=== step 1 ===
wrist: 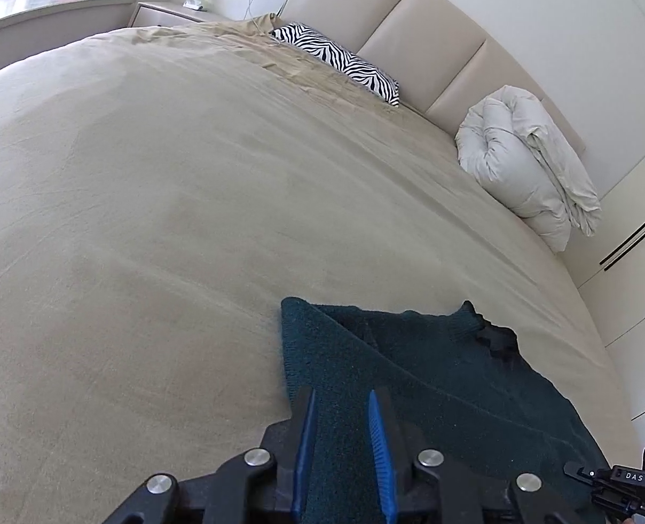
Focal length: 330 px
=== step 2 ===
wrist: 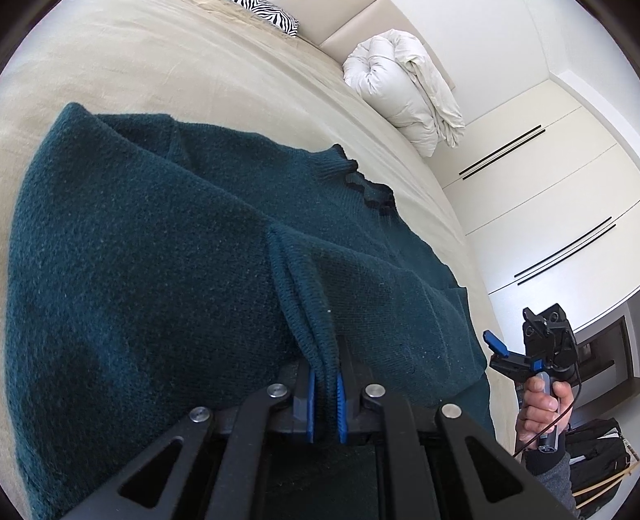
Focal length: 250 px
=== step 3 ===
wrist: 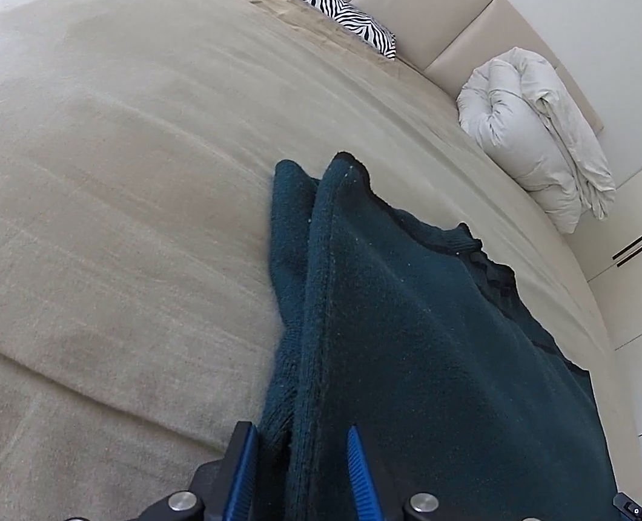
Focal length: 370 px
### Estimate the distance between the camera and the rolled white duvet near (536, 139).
around 102.0 cm

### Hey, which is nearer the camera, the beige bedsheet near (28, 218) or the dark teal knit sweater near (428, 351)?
the beige bedsheet

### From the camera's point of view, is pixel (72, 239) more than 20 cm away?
no

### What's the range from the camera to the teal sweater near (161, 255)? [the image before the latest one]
around 7.5 cm

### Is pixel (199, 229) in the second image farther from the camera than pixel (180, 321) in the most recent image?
no

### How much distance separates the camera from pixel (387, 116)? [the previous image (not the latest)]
around 97.9 cm

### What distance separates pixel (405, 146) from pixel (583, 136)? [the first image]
around 156.4 cm

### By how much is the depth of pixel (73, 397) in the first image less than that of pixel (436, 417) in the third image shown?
5.2 cm

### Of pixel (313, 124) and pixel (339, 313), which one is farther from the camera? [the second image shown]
pixel (313, 124)

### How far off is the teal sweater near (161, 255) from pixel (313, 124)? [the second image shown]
around 27.0 cm

